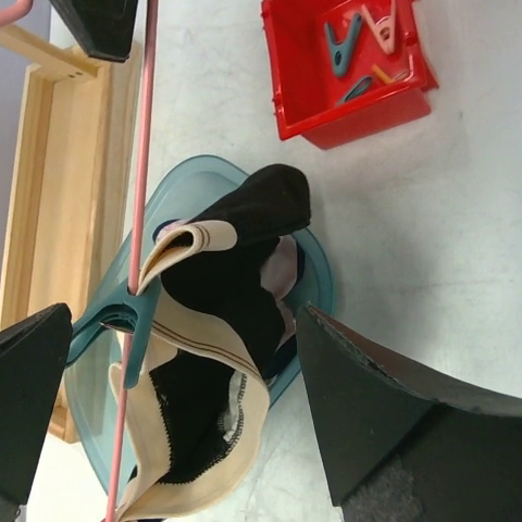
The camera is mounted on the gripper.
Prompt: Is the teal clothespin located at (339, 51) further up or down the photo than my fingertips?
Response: up

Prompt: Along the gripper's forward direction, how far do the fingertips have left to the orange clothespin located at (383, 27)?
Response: 33.1 centimeters

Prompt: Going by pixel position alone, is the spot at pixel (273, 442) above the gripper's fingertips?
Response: nope

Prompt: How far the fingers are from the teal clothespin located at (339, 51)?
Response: 37.2 centimeters

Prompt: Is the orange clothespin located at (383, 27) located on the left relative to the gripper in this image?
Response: nope

